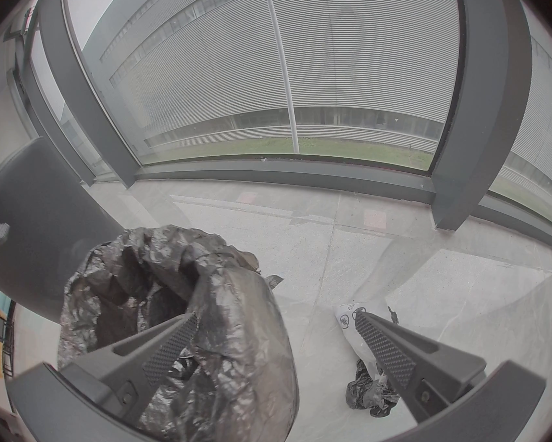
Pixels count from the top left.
Pixel (399, 238) and pixel (409, 175): distance in millimetres? Reply in plain English.
It comes to 191 mm.
Please tell me the depth of pixel (409, 175) as seen from the camera. (in millimetres) Reply in plain English.
About 380 mm.
Any idea how far pixel (239, 243) is from pixel (312, 208) in millimetres? Reply in plain English.
I'd say 206 mm.
Straight-line distance, pixel (360, 364) to pixel (290, 278) in millimetres? Reply in plain English.
Around 203 mm, point to point.
Is pixel (312, 208) nearer than 960 mm to the camera or not? (yes/no)
Yes
Let me know the depth of pixel (287, 103). (in millimetres) Reply in plain English.
Around 407 mm.
Give me the depth of pixel (290, 278). (in millimetres) Reply in plain English.
The depth is 331 mm.
